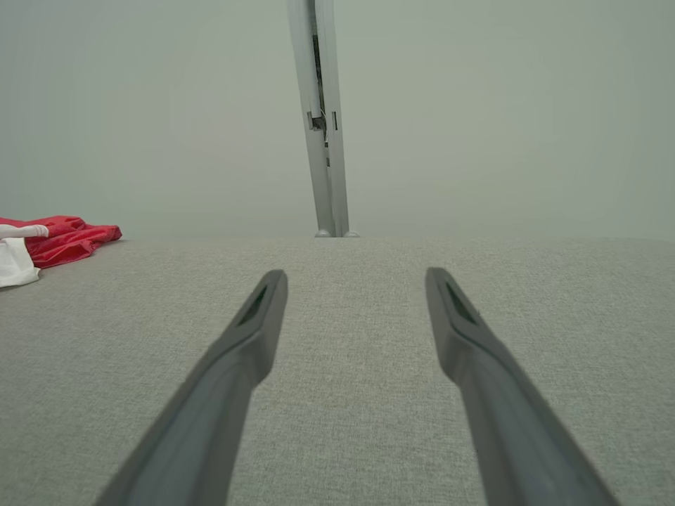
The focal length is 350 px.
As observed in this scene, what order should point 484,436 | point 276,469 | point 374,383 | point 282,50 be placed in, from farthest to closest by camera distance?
point 282,50
point 374,383
point 276,469
point 484,436

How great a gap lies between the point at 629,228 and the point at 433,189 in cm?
40.5

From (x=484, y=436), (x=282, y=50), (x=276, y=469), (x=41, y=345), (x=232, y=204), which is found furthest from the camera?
(x=232, y=204)

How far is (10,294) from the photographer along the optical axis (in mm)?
412

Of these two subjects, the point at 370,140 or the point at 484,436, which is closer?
the point at 484,436

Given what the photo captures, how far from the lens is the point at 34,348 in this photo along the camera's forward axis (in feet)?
1.029

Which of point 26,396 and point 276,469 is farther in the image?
point 26,396

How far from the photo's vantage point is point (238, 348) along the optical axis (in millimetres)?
81

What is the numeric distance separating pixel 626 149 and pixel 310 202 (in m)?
0.627

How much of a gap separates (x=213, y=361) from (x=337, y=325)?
9.07 inches

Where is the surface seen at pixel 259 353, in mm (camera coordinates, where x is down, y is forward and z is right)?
(25, 86, -19)

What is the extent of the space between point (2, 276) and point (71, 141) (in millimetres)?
531

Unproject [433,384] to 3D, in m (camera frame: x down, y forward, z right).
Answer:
(0.093, 0.243, 0.068)

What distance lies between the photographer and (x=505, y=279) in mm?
352

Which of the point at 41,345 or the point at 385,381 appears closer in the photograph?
the point at 385,381

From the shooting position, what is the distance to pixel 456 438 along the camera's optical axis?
210mm

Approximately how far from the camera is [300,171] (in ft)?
2.506

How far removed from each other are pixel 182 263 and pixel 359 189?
42.2 cm

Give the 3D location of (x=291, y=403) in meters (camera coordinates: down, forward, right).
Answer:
(0.104, 0.240, -0.032)

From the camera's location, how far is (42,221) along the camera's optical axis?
0.525m

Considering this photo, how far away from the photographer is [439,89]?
2.077ft

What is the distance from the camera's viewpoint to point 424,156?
69.4 centimetres

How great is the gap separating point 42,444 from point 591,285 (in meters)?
0.472
